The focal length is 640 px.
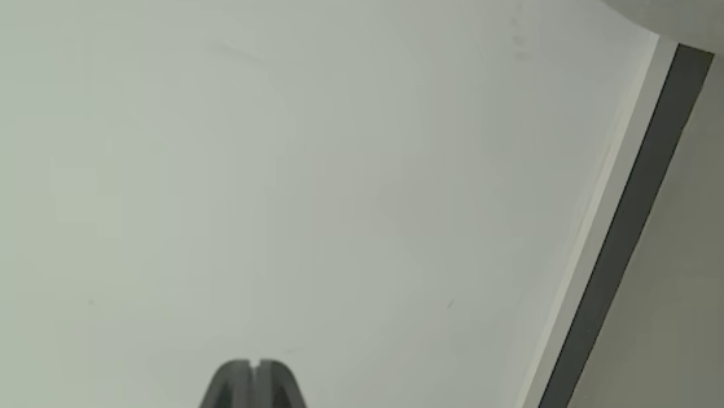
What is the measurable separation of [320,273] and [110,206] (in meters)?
0.237

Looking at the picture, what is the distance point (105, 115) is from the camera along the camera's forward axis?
60.5cm

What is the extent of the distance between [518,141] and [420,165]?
0.102 meters

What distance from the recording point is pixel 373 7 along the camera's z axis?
62.8 cm

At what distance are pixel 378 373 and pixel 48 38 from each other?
50.7 cm

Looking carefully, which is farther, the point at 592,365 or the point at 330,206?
the point at 592,365

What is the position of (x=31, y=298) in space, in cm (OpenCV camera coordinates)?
(-36.2, 9.7, 64.4)

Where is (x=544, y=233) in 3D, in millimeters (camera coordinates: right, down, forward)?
(198, 36, 743)

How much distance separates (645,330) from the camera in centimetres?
74.0

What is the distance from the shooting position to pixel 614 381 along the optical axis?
2.527 ft

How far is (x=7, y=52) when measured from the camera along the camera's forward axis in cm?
56.9

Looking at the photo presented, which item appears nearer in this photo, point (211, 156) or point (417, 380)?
point (211, 156)

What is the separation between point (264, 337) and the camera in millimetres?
718

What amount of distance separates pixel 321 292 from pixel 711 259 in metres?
0.390

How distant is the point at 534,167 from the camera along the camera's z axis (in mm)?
714

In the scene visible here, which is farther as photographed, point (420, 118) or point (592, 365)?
point (592, 365)

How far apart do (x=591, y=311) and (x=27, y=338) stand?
0.660 meters

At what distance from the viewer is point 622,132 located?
28.27 inches

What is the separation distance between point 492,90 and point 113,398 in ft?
1.776

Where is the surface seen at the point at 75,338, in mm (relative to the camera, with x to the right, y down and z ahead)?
(-327, 148, 670)

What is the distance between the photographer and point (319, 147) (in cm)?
65.9
